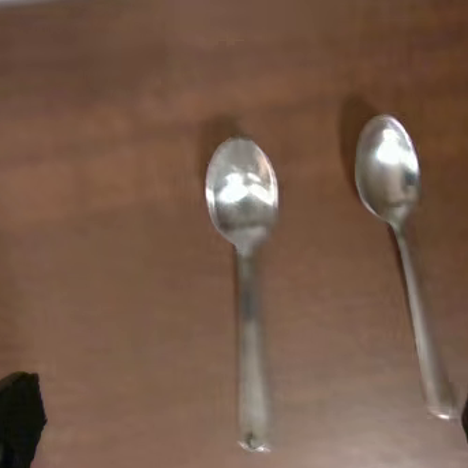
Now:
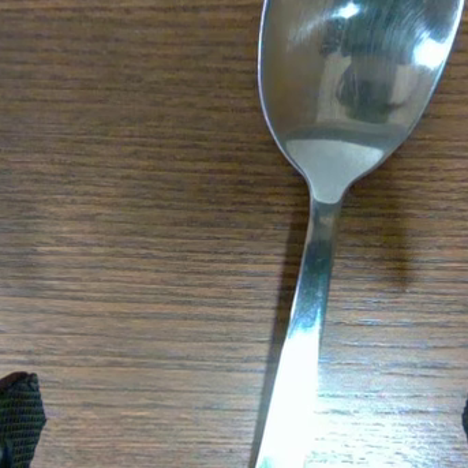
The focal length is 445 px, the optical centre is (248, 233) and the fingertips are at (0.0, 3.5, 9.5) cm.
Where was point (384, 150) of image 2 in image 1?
[262, 227]
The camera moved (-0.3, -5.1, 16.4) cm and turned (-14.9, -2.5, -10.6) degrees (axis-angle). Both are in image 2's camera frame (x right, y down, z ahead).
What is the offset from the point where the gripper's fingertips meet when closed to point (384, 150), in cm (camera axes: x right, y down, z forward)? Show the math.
Same point in image 1: (262, 227)
Lens distortion: small
With the camera's turn undone = (262, 227) rotated by (14.9, 2.5, 10.6) degrees = (294, 113)
Parallax in x = 294 - 384 = -90 px
Pixels from centre = 294 - 248 = 46 px
Depth = (focal length × move right - pixels from centre × move ahead) / parallax = (445 × (-0.3) - 46 × 16.4) / (-90) = (-133.5 - 754.4) / (-90) = -887.9 / (-90) = 9.9 cm
Right of the camera = (x - centre x) × depth / focal length = (384 - 248) × 9.9 / 445 = 3.0 cm
Down from the camera = (y - centre y) × depth / focal length = (150 - 233) × 9.9 / 445 = -1.8 cm
From the fingertips = (right, down, depth) - fingertips = (3.0, -1.8, 9.9) - (0.0, 3.5, 9.5) = (3.0, -5.3, 0.4) cm
Between the fingers? no
